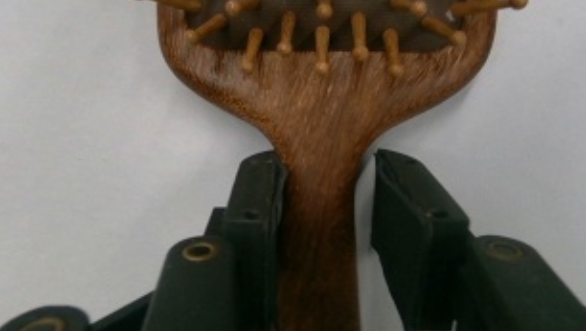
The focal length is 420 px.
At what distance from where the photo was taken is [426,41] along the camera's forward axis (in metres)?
0.086

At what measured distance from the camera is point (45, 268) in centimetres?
11.5

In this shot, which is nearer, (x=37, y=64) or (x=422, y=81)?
(x=422, y=81)

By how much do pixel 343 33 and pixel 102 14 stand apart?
74 mm

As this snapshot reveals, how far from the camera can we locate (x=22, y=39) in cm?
11.8

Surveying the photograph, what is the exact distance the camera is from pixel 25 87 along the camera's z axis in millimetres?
117

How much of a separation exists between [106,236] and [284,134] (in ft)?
0.205

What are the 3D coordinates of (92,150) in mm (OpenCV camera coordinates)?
(-56, -4, 115)

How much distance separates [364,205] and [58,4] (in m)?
0.103

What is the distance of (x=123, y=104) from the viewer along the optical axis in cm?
11.6

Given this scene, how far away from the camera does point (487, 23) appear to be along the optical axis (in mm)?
88

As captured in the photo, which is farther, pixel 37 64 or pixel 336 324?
pixel 37 64

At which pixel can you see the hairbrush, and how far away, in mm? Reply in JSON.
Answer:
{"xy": [330, 75], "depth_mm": 86}

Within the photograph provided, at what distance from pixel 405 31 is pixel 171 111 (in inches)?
2.57

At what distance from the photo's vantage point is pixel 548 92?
11.1 centimetres

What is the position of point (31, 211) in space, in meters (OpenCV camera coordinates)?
(-0.074, 0.013, 0.115)

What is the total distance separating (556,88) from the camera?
11.1cm
